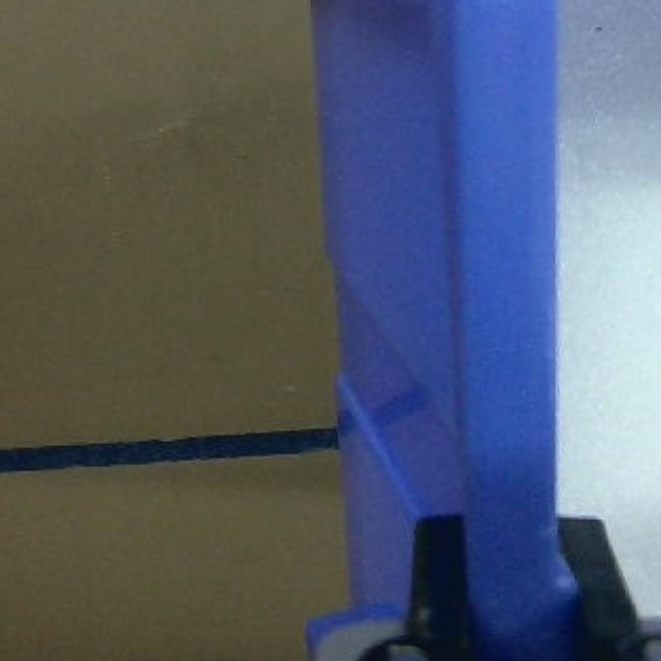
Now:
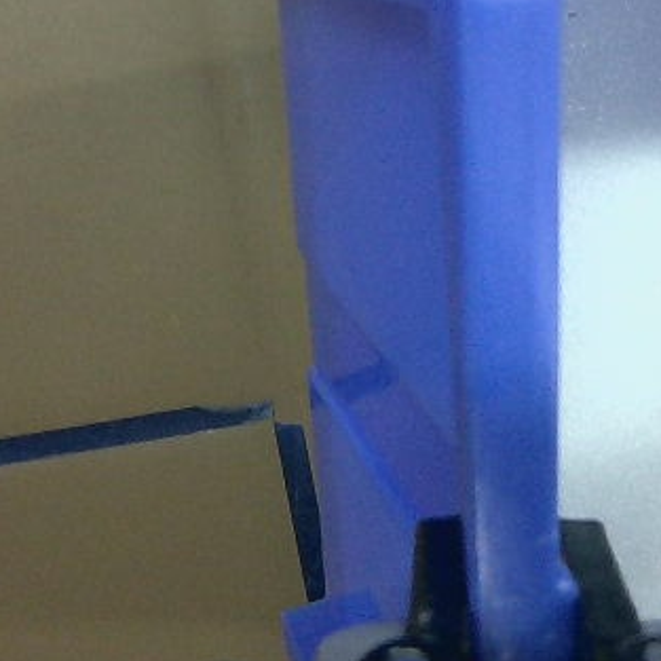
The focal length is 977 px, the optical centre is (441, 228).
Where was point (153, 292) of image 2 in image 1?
out of view
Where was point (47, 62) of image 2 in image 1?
out of view
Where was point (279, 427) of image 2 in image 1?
out of view
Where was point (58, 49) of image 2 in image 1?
out of view
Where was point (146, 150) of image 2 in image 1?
out of view
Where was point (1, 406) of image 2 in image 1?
out of view
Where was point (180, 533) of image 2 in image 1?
out of view
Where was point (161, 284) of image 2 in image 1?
out of view
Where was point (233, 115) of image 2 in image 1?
out of view
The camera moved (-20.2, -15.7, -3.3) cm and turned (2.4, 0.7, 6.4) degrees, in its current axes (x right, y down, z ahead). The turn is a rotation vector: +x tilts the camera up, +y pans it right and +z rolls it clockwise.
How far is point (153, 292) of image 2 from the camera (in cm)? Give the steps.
Same point in image 1: out of view, so can't triangulate
Estimated depth ≈ 33.1 cm
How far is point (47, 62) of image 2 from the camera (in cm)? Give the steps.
Same point in image 1: out of view, so can't triangulate
Estimated depth ≈ 31.1 cm
